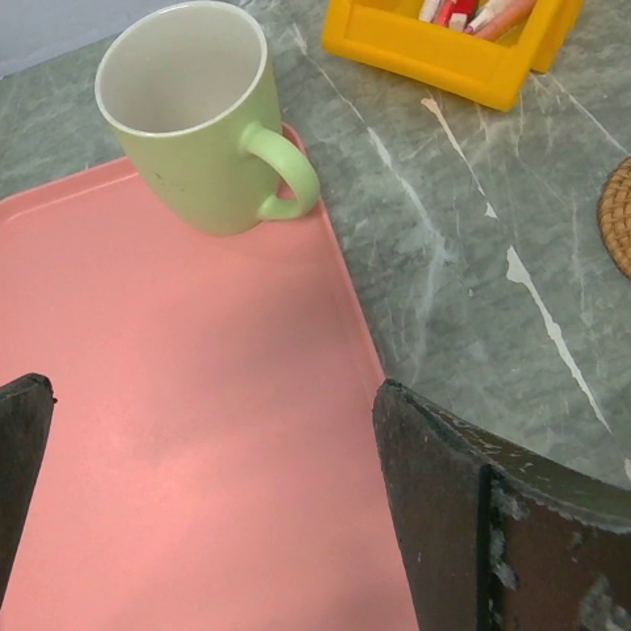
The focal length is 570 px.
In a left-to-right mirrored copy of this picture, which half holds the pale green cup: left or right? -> right
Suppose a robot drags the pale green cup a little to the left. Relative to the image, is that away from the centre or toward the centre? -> away from the centre
